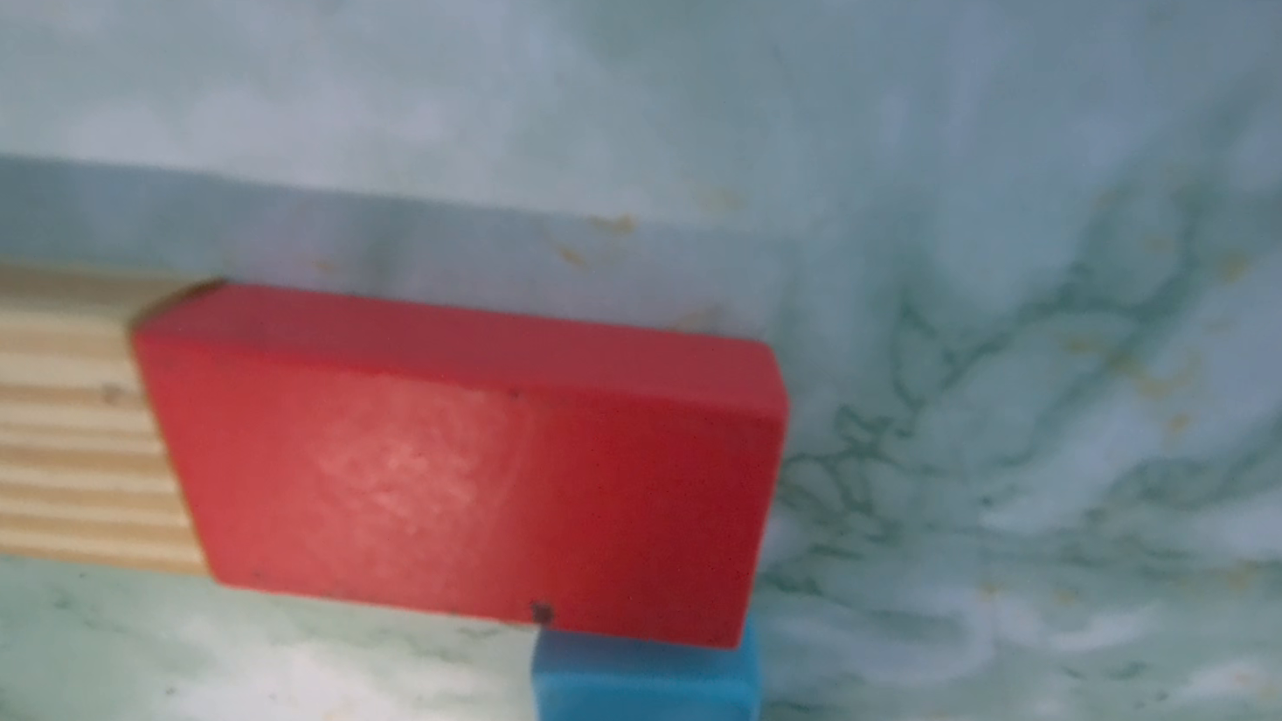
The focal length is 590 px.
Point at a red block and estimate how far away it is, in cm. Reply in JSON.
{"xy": [419, 458], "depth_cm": 5.9}
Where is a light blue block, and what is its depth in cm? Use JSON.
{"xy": [647, 709], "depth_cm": 7.3}
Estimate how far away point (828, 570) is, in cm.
7.8
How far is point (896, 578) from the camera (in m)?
0.078
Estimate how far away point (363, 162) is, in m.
0.059
